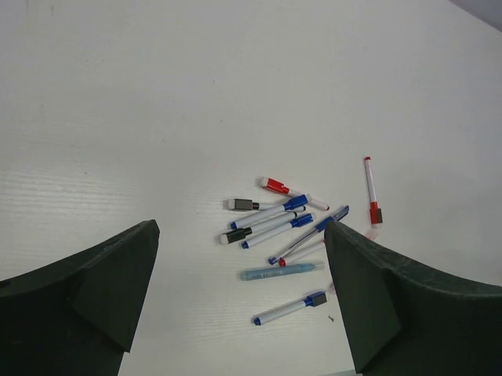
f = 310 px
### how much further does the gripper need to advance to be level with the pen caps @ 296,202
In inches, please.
approx. 6 in

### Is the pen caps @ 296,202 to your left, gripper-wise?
nope

